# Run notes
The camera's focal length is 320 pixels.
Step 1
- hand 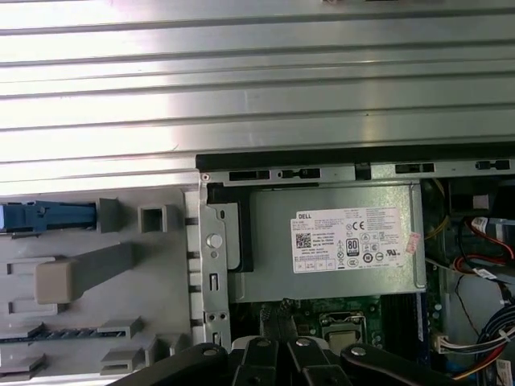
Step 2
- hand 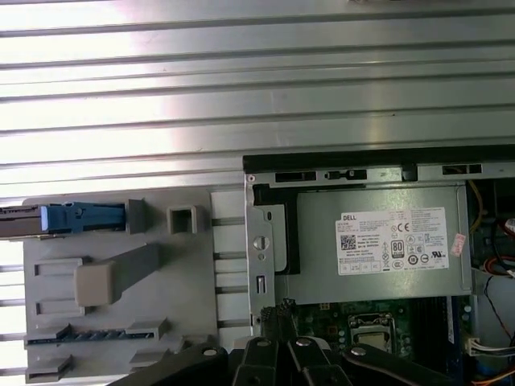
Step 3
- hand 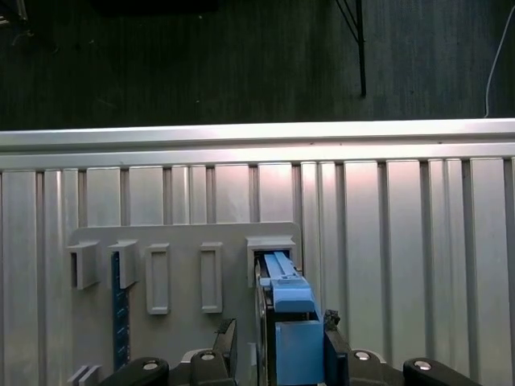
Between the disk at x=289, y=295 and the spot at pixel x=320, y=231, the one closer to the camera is the disk at x=289, y=295.
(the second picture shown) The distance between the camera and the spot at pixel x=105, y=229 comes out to 11.8 inches.
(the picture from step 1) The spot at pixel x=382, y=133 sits 15.0 inches from the camera.
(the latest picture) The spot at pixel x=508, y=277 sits 11.5 inches from the camera.
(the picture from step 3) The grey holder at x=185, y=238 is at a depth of 11.2 inches.
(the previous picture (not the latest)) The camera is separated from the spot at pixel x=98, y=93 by 14.8 inches.
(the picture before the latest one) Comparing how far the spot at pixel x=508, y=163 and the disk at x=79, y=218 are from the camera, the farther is the disk at x=79, y=218.
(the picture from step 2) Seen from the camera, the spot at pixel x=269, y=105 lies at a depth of 14.9 inches.
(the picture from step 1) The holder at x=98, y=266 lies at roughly 11.0 inches from the camera.
